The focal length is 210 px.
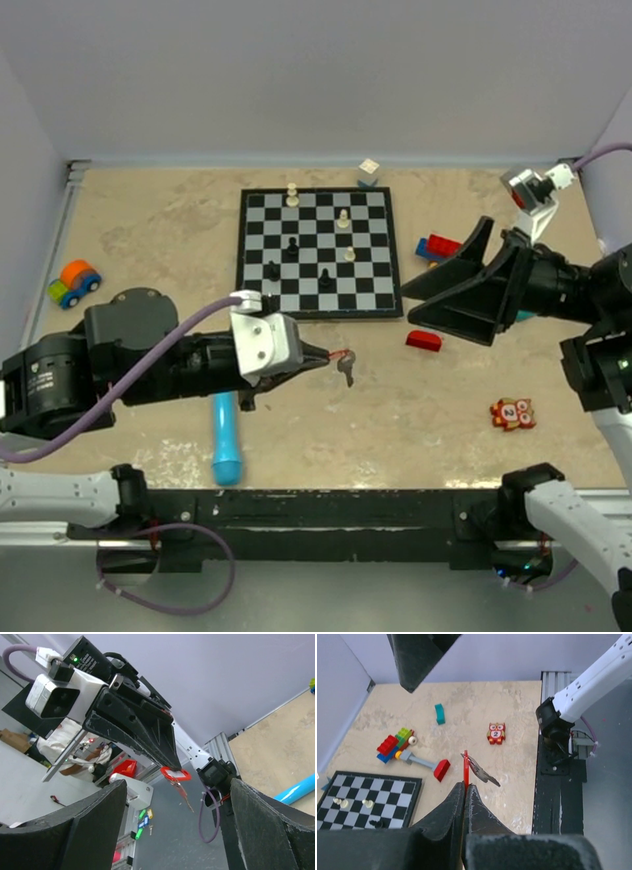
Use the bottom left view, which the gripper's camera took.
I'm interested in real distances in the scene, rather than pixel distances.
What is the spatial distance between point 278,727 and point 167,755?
0.618m

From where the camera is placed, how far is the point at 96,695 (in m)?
0.261

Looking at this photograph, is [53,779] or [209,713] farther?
[53,779]

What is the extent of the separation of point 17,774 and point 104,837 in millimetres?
2955

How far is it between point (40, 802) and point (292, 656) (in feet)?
9.139

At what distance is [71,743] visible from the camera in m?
1.227

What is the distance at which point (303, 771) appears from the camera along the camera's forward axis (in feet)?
1.782

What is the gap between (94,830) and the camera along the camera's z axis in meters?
0.095

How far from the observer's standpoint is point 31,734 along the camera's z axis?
3066mm

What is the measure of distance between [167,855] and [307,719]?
25.13 inches

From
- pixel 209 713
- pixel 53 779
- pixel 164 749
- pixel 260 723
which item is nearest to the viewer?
pixel 164 749

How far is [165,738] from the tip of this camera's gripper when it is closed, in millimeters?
147

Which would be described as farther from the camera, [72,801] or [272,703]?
[72,801]

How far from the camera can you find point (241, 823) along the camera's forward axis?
114mm

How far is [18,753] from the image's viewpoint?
277.7cm

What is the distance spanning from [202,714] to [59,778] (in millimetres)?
2679

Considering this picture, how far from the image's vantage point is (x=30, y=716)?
1.117 meters

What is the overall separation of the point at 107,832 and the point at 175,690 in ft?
2.476

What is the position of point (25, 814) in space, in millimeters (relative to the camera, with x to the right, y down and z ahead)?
(-1394, 667, 2392)

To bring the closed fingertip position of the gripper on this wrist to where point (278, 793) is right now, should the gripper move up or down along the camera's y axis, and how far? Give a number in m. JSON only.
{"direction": "down", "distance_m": 0.081}

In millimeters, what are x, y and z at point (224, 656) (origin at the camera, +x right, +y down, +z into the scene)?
(233, -331, 720)

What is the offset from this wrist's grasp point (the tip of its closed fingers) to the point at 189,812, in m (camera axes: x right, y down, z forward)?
(0.104, 0.191, 0.615)

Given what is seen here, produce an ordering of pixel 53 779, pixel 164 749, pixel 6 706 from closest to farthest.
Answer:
pixel 164 749 → pixel 6 706 → pixel 53 779

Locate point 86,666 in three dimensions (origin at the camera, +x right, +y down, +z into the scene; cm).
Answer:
(-9.5, -11.5, 29.9)

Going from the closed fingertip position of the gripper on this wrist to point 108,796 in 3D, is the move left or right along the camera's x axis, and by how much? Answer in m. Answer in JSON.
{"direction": "left", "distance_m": 0.038}

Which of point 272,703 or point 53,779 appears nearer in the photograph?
point 272,703

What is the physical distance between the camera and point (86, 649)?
0.296 meters
